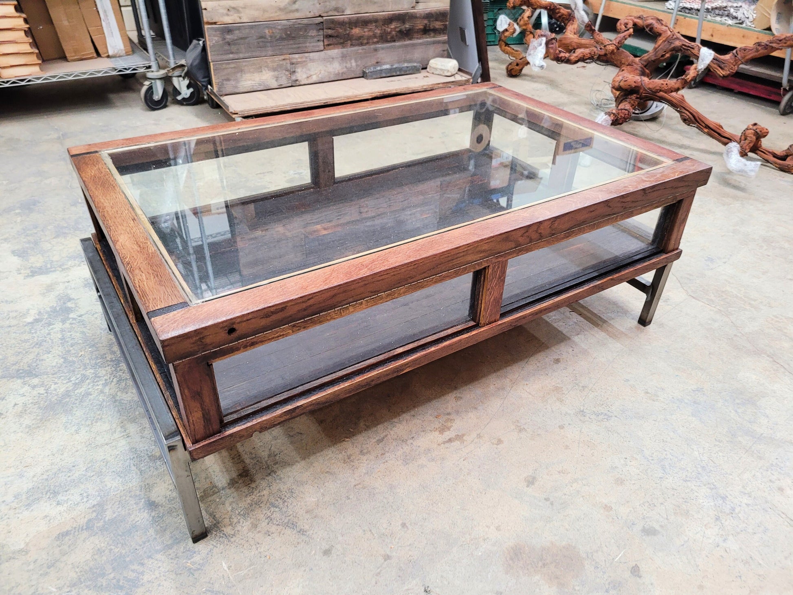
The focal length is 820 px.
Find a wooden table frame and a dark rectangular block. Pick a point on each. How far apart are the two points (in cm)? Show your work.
Wooden table frame: at (368, 274), depth ≈ 134.3 cm
Dark rectangular block: at (391, 70), depth ≈ 323.4 cm
Difference in the image plane ≈ 86.0 cm
Depth difference = 323.4 - 134.3 = 189.1 cm
Distance = sqrt(difference in the image plane^2 + depth difference^2) = sqrt(86.0^2 + 189.1^2) = 207.7 cm
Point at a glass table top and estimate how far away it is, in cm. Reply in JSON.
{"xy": [352, 184], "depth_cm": 175.0}
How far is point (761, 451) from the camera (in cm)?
162.3
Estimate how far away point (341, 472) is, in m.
1.551
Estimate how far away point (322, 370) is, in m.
1.465
